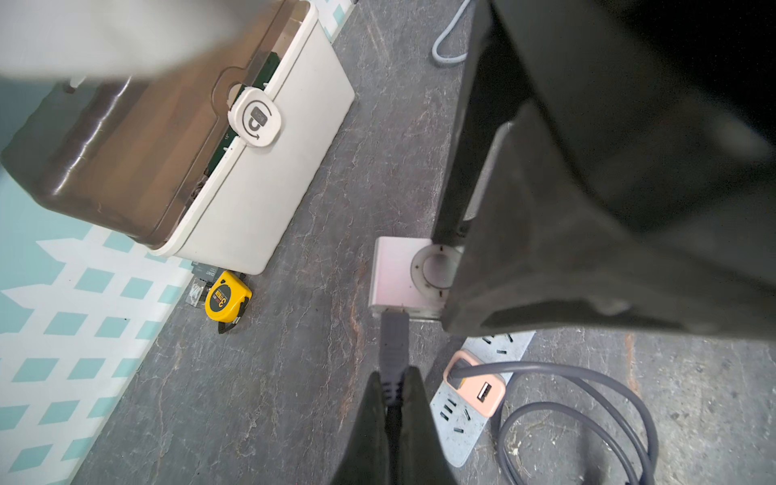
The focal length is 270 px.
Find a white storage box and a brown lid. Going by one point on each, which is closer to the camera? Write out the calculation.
White storage box: at (230, 229), depth ≈ 31.6 cm
Brown lid: at (109, 154), depth ≈ 22.2 cm
Comparison: 22.2 < 31.6
Closer to the camera: brown lid
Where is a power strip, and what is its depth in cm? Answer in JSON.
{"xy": [459, 421], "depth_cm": 22.8}
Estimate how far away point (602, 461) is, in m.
0.211
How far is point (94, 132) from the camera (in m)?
0.213
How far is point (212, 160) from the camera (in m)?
0.284
